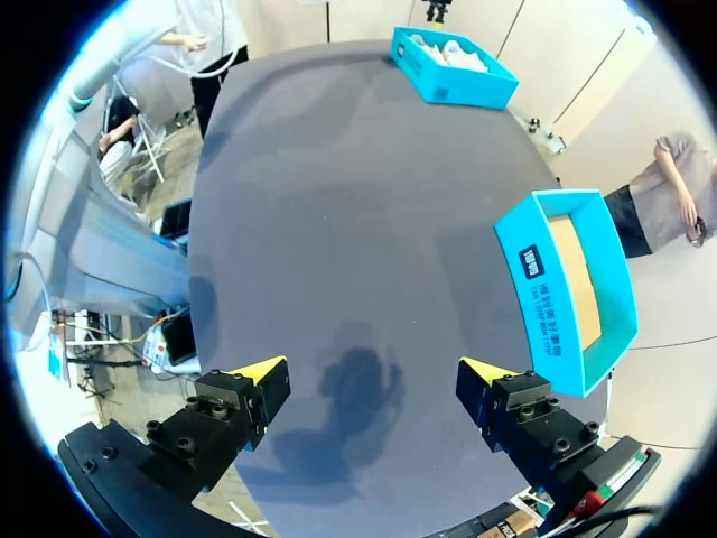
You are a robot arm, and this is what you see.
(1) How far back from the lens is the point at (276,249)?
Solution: around 40.4 centimeters
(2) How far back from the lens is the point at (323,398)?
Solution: around 35.2 centimeters
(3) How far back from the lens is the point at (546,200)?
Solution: around 34.5 centimeters
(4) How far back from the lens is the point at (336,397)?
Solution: around 35.4 centimeters
